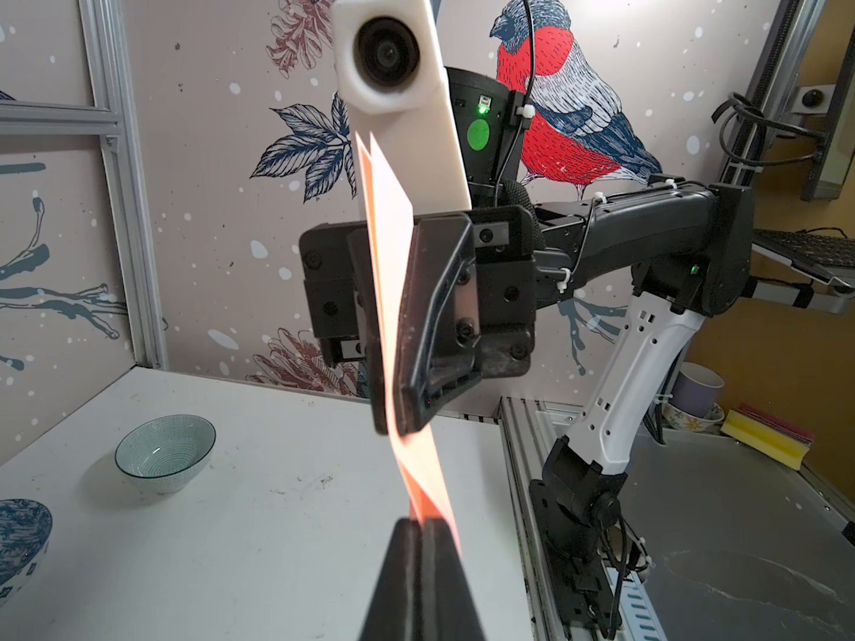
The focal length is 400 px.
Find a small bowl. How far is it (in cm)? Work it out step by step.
Pixel: (679, 419)
Endpoints: (664, 416), (724, 418)
Apparent size = sqrt((724 - 664)^2 + (418 - 416)^2) = 60 px
True size ≈ 11.9 cm
Depth = focal length * true size / apparent size = 400 * 11.9 / 60 = 79.3 cm
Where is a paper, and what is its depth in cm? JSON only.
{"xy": [385, 201], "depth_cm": 11.1}
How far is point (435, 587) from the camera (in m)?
0.071
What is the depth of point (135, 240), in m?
0.730
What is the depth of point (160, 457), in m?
0.557
